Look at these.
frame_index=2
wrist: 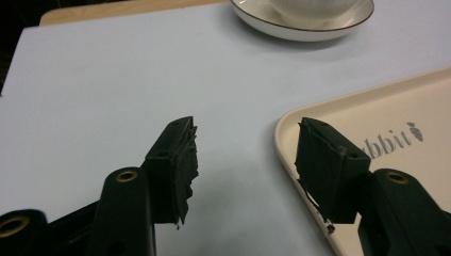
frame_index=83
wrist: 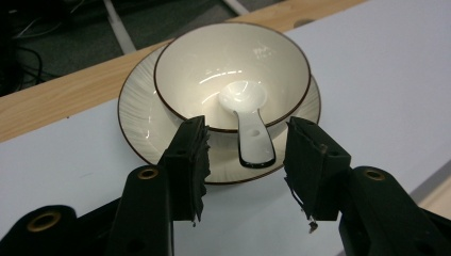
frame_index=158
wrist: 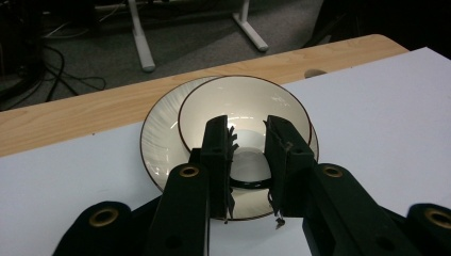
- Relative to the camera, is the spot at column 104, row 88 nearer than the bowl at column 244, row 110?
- Nope.
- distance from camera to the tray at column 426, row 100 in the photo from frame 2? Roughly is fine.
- 9 in.
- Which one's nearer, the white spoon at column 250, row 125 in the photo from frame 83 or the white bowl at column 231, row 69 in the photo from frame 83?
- The white spoon.
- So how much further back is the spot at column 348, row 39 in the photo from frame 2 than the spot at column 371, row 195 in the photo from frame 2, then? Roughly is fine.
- 9 in.
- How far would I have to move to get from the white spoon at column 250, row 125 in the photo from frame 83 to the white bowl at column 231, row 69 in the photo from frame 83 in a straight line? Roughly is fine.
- 4 in.
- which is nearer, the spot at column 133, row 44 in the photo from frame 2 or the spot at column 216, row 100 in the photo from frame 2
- The spot at column 216, row 100 in the photo from frame 2.
